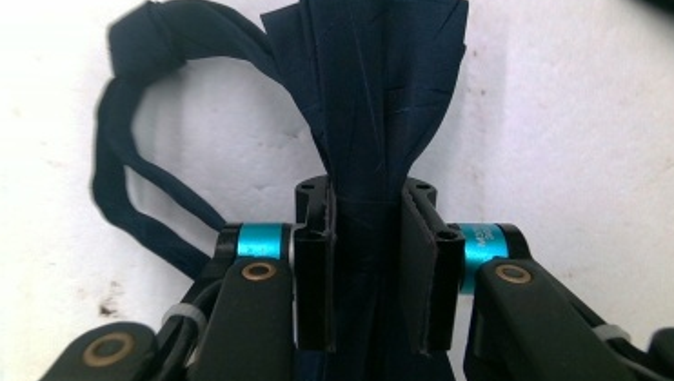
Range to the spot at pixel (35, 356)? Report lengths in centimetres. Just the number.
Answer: 13.5
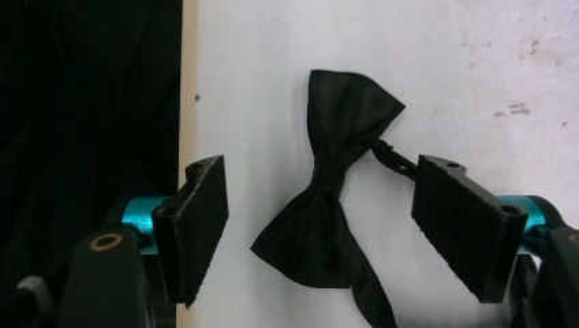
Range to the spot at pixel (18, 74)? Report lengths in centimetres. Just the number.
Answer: 27.4
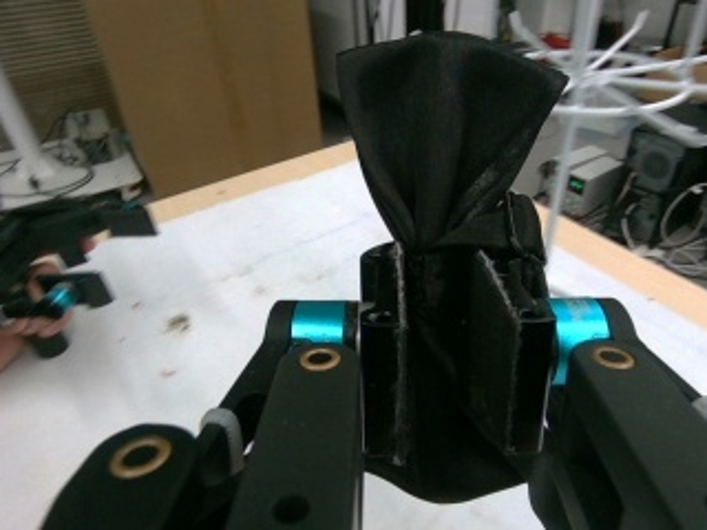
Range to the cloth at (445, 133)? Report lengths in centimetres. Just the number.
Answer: 9.3
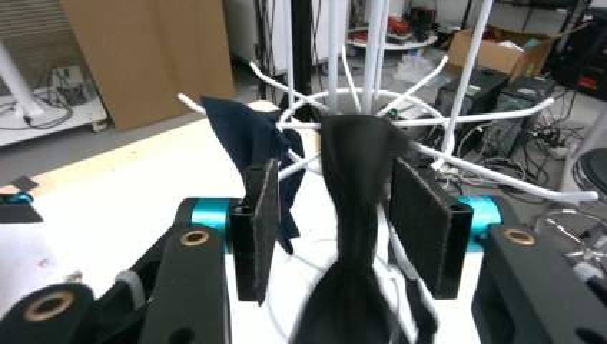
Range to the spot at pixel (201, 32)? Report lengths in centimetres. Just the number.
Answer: 177.6
